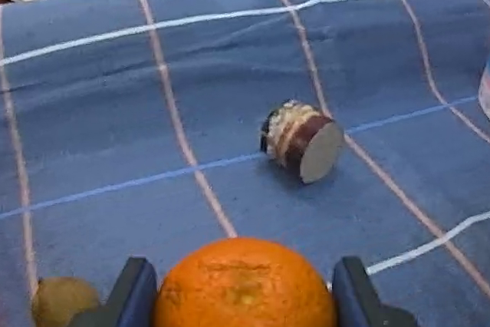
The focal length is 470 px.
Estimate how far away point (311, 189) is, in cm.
23.3
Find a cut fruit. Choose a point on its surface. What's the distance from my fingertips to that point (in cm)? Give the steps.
Where the fingertips would meet: pixel (241, 273), depth ~ 13.1 cm
Cut fruit: pixel (304, 144), depth ~ 22.1 cm
Forward = object depth - fingertip depth = 22.1 - 13.1 = 9.0 cm
Right of the fingertips ~ 3.0 cm
Down from the fingertips ~ -3.8 cm
Total distance = sqrt(forward**2 + right**2 + down**2) = sqrt(9.0**2 + 3.0**2 + (-3.8)**2) = 10.2 cm
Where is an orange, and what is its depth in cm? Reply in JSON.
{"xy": [245, 326], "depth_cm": 9.6}
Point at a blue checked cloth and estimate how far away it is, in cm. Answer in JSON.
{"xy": [119, 102], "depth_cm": 25.3}
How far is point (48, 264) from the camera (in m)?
0.189
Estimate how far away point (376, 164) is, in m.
0.251
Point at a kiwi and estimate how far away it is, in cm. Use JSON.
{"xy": [61, 305], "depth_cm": 15.0}
